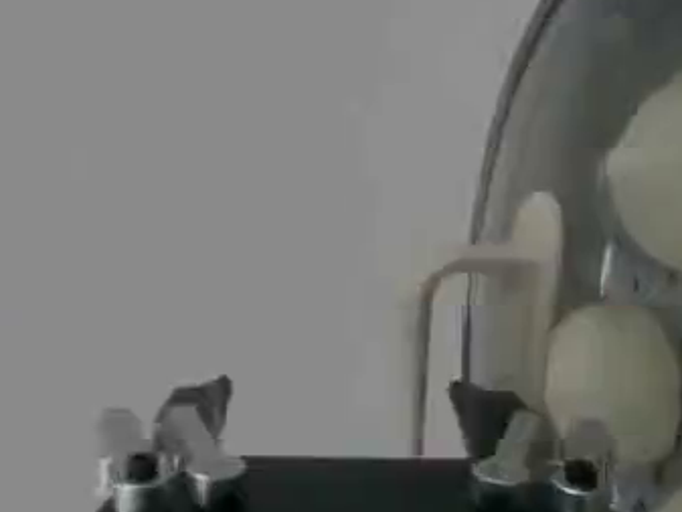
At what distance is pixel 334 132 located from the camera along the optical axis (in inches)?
20.40

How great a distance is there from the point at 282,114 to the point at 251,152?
38 mm

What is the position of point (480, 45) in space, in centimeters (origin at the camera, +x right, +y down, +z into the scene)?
(11.0, -16.6, 52.5)

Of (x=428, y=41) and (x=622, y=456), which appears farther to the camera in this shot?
(x=428, y=41)

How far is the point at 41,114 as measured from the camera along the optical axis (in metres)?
0.490

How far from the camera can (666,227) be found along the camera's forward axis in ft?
0.804

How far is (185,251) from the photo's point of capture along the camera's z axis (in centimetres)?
51.2

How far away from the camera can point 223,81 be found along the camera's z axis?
505 mm

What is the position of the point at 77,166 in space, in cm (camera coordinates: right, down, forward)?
(-20.0, -6.8, 49.6)

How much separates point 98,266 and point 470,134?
307 mm

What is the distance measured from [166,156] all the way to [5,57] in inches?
5.58

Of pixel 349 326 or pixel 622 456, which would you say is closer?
pixel 622 456

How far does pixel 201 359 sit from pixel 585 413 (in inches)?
12.20

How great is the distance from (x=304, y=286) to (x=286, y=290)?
0.015 meters

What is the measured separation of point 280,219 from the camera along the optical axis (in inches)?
20.43

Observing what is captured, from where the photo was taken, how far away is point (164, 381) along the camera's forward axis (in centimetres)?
51.8

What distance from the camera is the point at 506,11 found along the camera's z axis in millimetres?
526

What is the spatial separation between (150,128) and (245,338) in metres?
0.178

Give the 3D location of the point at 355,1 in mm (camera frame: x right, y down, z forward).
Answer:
(11, -198, 512)

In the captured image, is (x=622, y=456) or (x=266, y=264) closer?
(x=622, y=456)

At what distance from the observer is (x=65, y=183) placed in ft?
1.627
